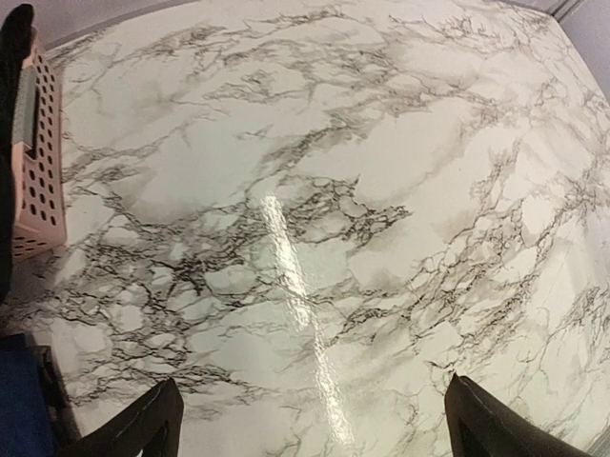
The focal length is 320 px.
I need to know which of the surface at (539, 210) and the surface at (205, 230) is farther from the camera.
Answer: The surface at (539, 210).
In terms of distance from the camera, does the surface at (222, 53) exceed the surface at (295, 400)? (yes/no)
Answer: Yes.
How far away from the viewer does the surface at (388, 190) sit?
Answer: 28.0 centimeters.
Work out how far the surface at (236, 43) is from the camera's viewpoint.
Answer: 29.3 centimeters.
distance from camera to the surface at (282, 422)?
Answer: 22.6 centimeters.
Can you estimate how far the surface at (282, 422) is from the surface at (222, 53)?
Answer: 34.8 centimeters.
